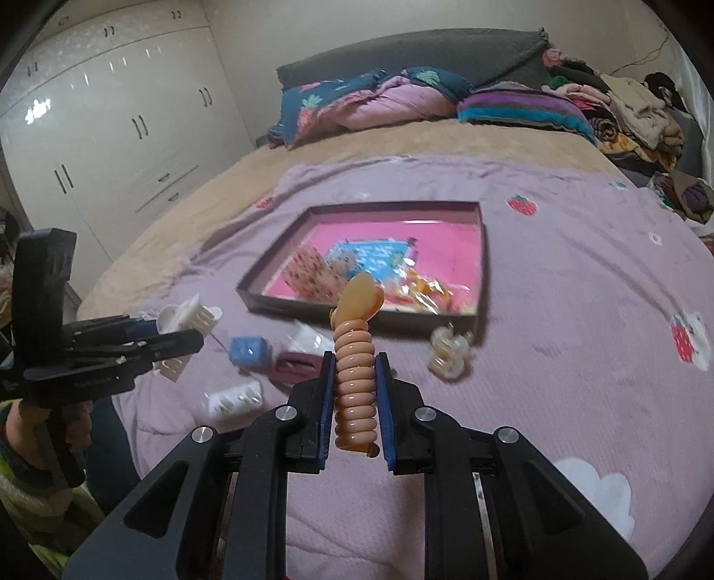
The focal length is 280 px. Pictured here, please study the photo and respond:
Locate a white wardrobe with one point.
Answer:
(111, 111)

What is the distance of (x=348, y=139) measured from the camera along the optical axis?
1088 millimetres

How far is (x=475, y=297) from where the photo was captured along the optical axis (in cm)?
26.5

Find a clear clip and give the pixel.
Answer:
(448,350)

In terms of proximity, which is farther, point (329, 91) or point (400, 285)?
point (329, 91)

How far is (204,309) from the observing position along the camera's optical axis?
17.8 cm

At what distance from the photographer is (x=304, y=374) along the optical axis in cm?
23.5

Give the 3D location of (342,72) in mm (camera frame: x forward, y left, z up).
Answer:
(1589, 90, 1689)

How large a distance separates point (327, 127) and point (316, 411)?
1.44 metres

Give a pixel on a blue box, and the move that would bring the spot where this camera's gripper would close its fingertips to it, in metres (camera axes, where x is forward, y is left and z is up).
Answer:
(249, 350), offset (0.153, 0.117, -0.027)

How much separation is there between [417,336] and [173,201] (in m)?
2.47

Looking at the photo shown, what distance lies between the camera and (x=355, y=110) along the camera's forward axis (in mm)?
1103

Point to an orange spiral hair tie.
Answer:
(354, 379)

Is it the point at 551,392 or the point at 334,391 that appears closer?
the point at 334,391

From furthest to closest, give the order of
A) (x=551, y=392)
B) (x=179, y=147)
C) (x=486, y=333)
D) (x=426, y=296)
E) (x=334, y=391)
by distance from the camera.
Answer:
(x=179, y=147), (x=426, y=296), (x=486, y=333), (x=551, y=392), (x=334, y=391)

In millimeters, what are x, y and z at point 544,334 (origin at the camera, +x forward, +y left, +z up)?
(221, -187, -41)

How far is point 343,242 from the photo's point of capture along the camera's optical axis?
0.43 m

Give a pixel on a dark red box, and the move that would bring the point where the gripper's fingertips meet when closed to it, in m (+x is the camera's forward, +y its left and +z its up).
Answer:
[294, 368], offset (0.118, 0.058, -0.034)

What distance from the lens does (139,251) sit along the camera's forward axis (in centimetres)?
81.3

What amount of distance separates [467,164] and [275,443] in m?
0.66

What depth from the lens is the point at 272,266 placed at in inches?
16.27

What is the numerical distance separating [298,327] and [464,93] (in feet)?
4.28
